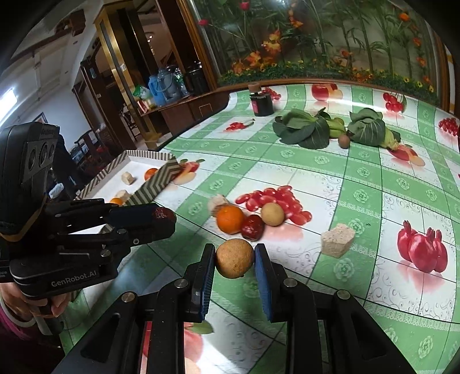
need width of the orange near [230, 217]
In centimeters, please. about 2.9 cm
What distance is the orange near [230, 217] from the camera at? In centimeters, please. about 17.7 cm
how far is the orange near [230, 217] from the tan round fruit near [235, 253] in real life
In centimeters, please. about 7.1 cm
